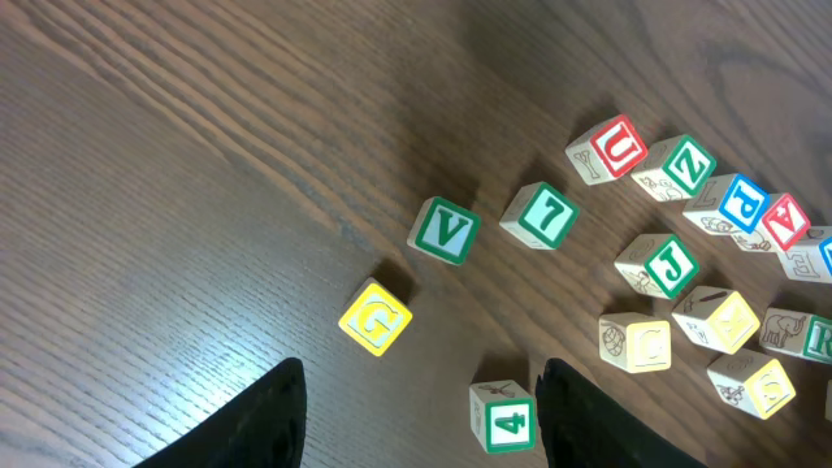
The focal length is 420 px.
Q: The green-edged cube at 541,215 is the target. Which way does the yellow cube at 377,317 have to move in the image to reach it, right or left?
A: right
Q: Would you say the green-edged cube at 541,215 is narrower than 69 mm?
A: yep
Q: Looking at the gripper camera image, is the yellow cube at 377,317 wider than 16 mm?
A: yep
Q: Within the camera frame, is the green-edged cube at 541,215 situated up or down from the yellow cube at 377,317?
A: up
